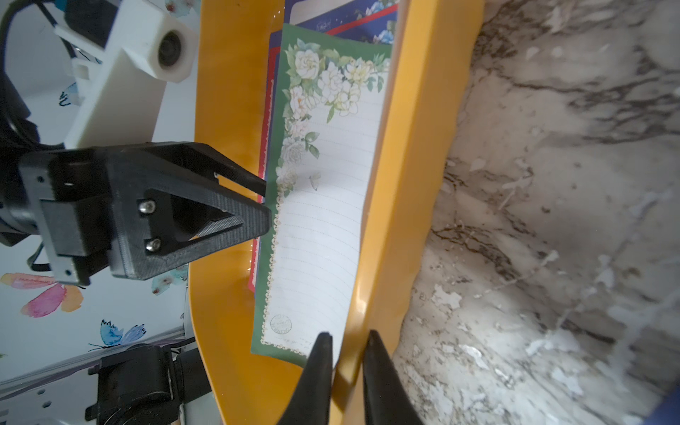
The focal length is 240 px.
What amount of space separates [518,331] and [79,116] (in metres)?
0.223

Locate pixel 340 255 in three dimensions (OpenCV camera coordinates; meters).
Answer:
(-0.001, 0.027, 0.151)

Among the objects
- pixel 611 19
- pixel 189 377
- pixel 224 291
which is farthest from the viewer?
pixel 189 377

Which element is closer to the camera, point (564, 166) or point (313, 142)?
point (564, 166)

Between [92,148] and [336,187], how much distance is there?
4.74 inches

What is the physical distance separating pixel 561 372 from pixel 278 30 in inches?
11.96

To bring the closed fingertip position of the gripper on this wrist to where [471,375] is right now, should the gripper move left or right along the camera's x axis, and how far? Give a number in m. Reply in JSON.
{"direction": "right", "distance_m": 0.067}

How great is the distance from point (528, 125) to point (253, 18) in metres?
0.252

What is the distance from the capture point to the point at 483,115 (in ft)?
0.385

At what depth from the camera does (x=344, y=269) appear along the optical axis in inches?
6.00

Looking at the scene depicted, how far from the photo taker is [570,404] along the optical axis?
0.096 metres

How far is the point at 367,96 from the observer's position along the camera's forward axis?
0.143m

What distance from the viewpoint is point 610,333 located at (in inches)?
3.47

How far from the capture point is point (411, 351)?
0.485 feet

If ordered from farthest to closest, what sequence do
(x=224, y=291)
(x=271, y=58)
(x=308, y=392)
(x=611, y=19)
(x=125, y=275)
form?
(x=224, y=291), (x=271, y=58), (x=125, y=275), (x=611, y=19), (x=308, y=392)

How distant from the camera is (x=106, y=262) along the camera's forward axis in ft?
0.383

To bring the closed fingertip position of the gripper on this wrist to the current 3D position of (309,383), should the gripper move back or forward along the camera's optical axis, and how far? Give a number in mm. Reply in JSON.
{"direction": "back", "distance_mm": 28}

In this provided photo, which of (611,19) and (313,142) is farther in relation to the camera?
(313,142)

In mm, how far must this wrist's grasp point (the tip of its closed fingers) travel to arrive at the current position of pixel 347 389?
13

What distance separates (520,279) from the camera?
0.108 metres

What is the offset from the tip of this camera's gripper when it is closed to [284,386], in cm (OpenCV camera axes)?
(-5.2, 9.5, 11.7)

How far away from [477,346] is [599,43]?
0.130 metres

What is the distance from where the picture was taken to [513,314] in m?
0.110

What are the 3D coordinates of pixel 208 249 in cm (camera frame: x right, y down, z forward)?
(-7.7, 2.1, 13.7)

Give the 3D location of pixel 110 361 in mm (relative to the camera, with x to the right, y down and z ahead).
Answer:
(-293, 178, 300)

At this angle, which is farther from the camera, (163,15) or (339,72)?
(339,72)
